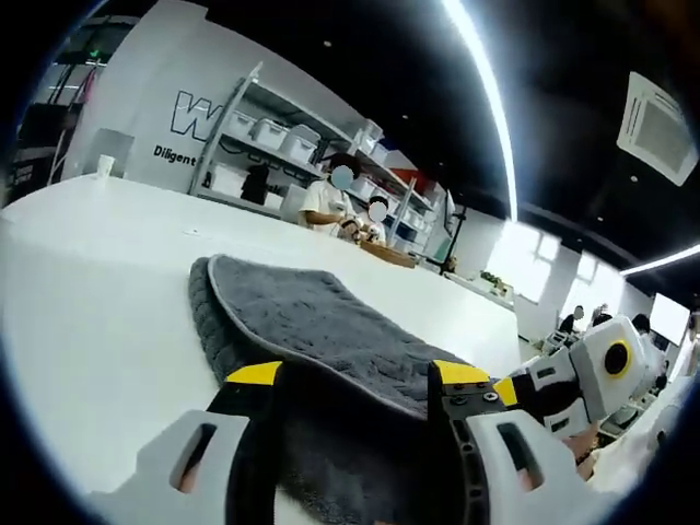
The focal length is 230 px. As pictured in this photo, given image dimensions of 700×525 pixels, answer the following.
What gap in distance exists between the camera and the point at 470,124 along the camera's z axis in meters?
2.495

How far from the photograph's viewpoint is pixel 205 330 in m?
0.152

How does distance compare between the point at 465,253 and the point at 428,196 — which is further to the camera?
the point at 465,253

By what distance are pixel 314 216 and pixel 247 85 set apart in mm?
1411

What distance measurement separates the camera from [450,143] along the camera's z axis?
10.600 feet

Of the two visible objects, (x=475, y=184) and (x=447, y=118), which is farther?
(x=475, y=184)

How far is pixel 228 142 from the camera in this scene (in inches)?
79.60

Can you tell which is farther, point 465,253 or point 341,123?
point 465,253

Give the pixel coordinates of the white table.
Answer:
(98, 306)

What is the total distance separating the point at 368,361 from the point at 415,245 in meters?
4.859

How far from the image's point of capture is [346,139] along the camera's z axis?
246.4cm

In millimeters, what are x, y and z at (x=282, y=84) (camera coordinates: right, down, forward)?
(-880, -2197, 2140)

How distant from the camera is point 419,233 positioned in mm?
4729

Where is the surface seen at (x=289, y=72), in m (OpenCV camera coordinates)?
(-0.817, -2.398, 2.110)

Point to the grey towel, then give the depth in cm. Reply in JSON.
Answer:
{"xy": [317, 317], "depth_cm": 24.5}

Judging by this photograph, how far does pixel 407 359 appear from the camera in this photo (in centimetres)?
20.1

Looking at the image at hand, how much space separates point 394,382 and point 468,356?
247 mm

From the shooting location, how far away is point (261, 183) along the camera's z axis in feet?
7.385

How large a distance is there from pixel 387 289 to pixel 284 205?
148.6cm
